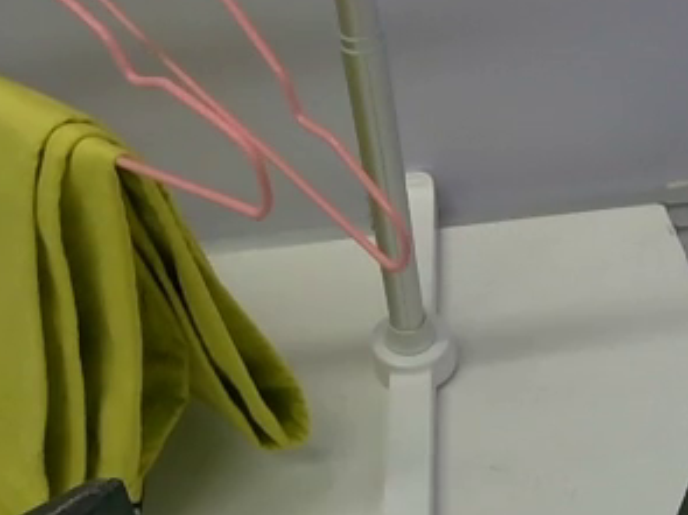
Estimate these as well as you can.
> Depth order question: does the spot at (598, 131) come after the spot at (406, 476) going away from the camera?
yes
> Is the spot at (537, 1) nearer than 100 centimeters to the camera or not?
yes
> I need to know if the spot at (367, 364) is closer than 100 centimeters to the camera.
yes
